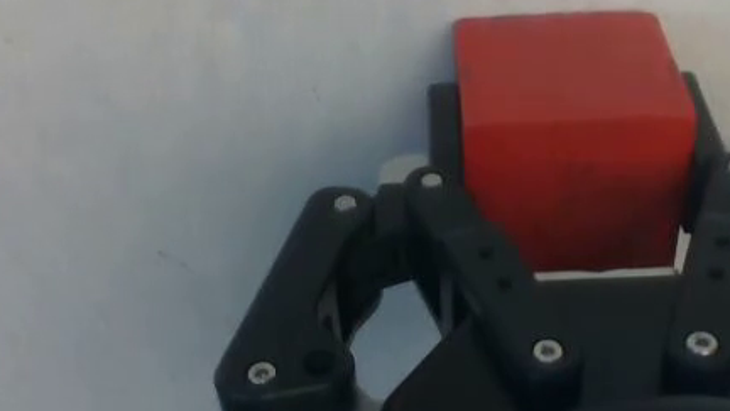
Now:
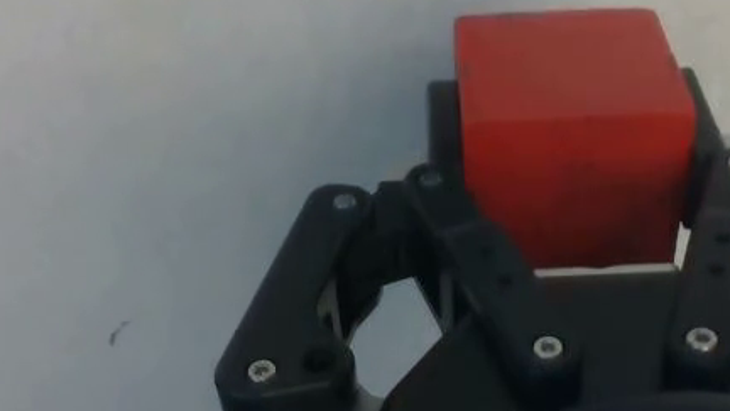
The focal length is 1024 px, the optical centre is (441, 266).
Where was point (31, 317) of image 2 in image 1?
out of view
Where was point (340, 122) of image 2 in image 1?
[239, 82]
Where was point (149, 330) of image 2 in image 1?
[16, 363]
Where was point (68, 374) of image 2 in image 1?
out of view
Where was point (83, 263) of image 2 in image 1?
out of view
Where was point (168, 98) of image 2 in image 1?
out of view
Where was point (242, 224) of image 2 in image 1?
[121, 222]
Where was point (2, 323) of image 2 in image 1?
out of view
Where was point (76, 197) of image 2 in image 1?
out of view
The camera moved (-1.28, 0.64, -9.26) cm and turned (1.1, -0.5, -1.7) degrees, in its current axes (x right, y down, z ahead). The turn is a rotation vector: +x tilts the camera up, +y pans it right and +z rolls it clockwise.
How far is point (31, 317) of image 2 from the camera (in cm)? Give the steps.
Same point in image 1: out of view, so can't triangulate
Estimated depth ~ 40.9 cm
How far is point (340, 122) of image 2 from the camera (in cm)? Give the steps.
Same point in image 1: (239, 82)
Lens distortion: small
Without the rotation = (239, 82) rotated by (-1.1, 0.5, 1.7) degrees = (254, 97)
Parallax in x = 254 - 340 = -86 px
Pixels from centre = 254 - 441 = -187 px
Depth = (focal length * move right - pixels from centre * move ahead) / parallax = (1024 * (-1.28) - (-187) * (-9.26)) / (-86) = (-1310.72 - 1731.62) / (-86) = -3042.34 / (-86) = 35.4 cm
